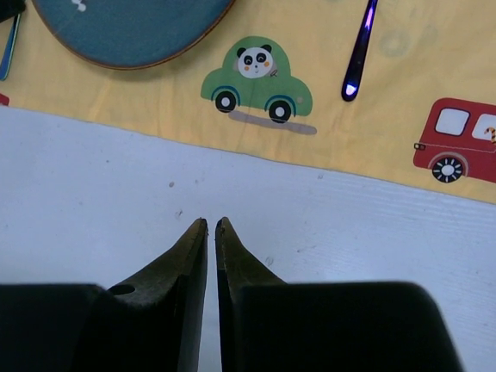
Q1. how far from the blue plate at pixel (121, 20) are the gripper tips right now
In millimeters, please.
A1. 220

